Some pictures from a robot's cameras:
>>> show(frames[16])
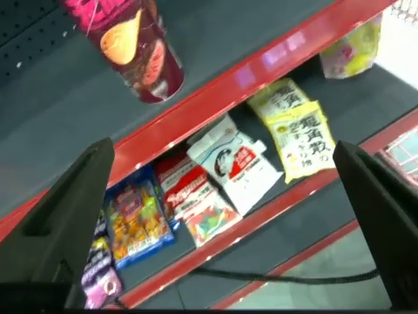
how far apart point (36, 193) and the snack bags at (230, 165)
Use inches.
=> 17.4 inches
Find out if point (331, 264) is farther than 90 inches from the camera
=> no
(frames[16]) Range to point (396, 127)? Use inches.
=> 26.7 inches
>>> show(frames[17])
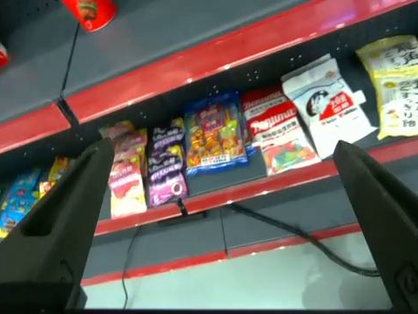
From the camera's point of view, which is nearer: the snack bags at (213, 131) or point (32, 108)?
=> point (32, 108)
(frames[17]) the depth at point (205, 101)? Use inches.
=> 32.4 inches
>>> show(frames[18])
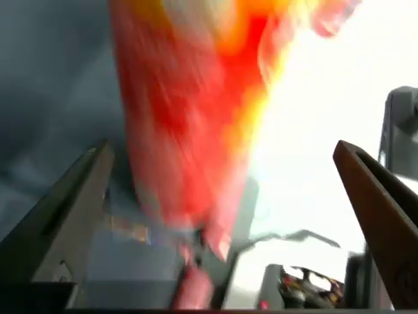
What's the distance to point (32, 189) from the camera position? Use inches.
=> 7.9 inches
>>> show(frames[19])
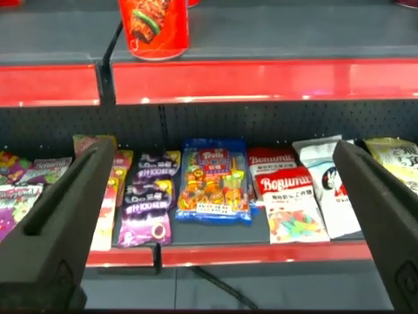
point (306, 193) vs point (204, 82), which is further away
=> point (306, 193)
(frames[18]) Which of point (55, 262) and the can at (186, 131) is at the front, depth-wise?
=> point (55, 262)
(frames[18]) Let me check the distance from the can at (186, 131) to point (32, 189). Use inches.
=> 5.6 inches
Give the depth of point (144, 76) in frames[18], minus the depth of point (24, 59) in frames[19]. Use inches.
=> -7.3 inches
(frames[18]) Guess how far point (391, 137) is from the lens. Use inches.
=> 19.4 inches
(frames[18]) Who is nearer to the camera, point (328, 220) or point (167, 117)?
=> point (167, 117)
